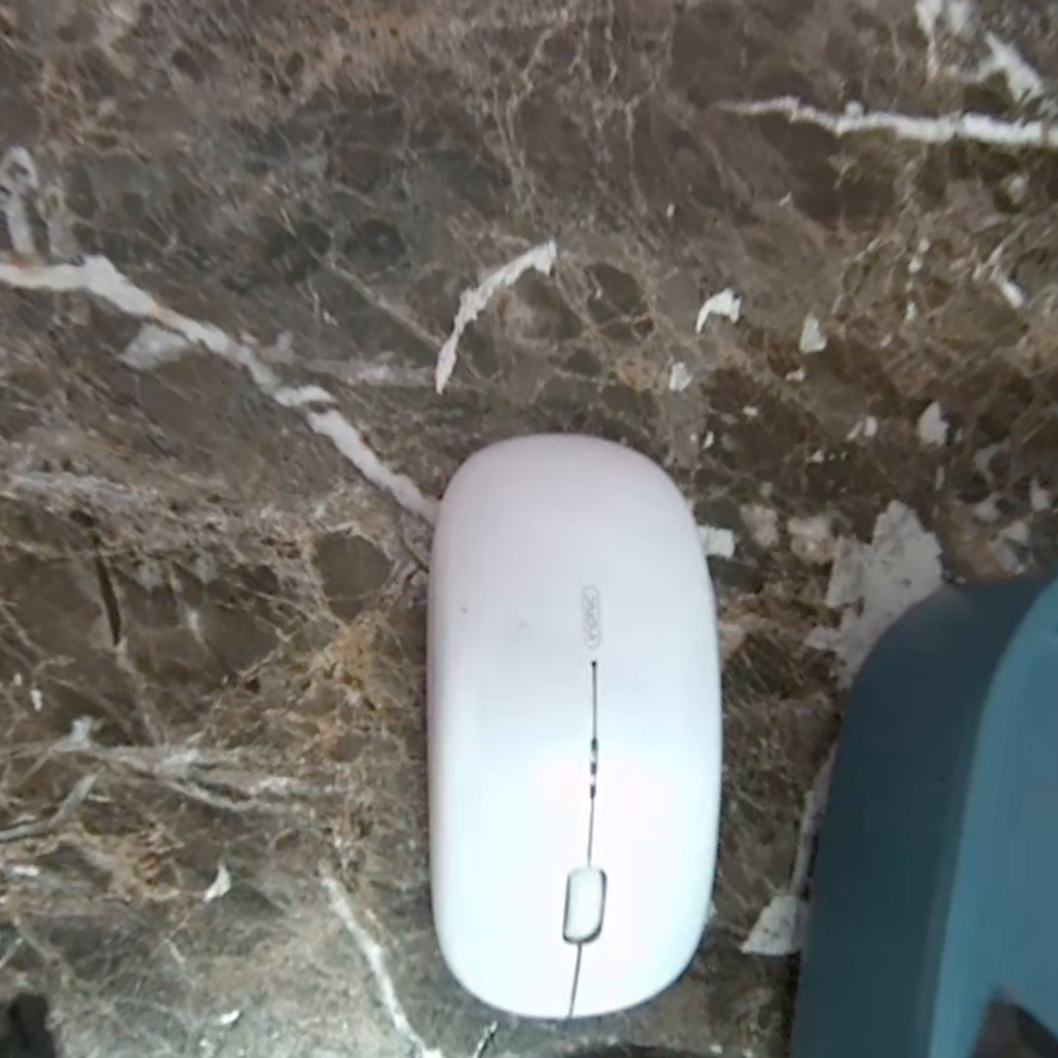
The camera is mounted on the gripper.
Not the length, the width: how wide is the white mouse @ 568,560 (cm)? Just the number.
5.7
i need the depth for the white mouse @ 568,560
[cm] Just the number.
20.5
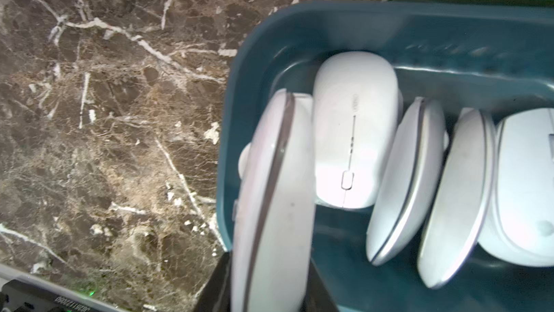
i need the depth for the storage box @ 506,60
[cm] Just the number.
14.9
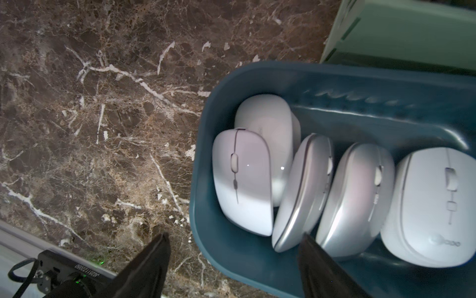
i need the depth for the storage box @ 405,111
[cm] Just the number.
14.7
